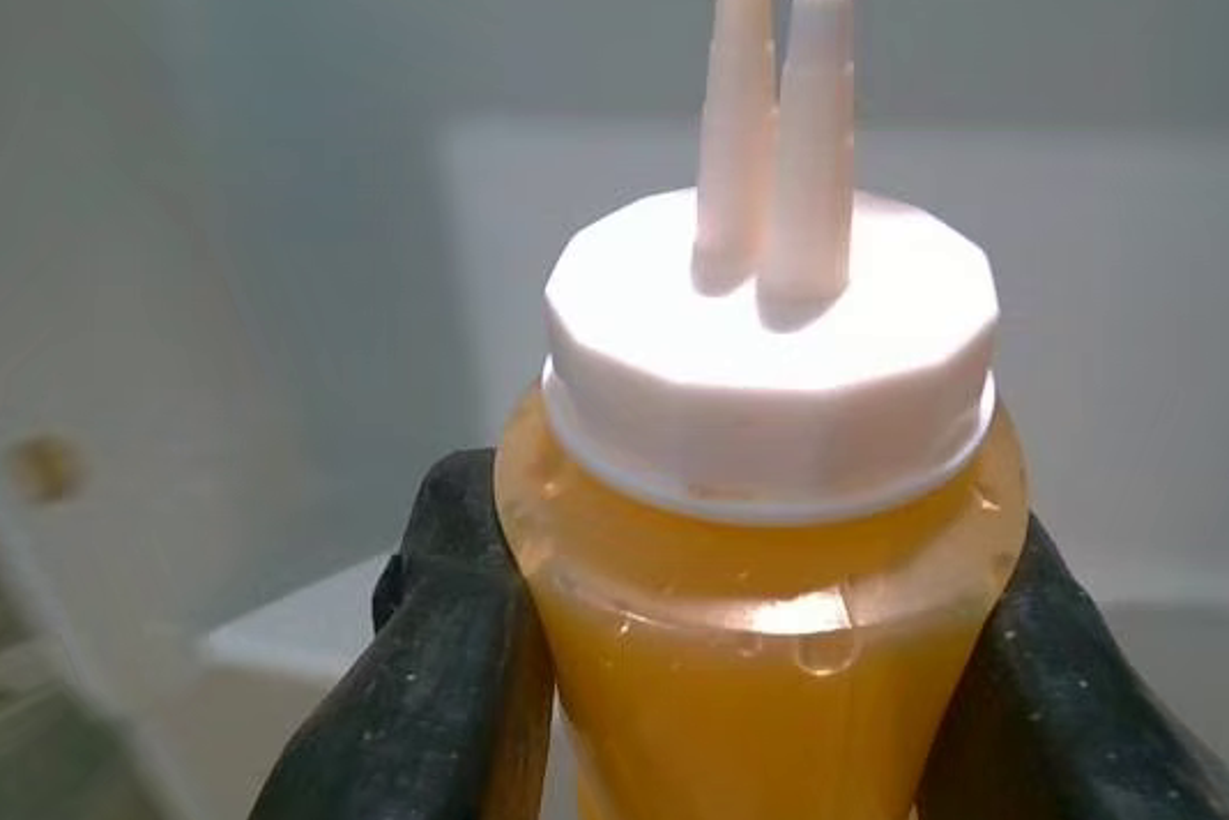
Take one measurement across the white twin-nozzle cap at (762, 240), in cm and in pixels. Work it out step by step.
Actual size: about 3.0 cm
Edge pixels: (575, 235), (971, 246)
Size in pixels = sqrt((971 - 575)^2 + (246 - 235)^2) = 396 px
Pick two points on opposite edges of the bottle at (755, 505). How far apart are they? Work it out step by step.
Actual size: about 4.1 cm
Edge pixels: (498, 505), (1025, 505)
Size in pixels = 1025 - 498 = 527 px
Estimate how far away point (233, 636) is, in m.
0.214
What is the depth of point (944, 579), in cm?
6.5
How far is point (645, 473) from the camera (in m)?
0.064
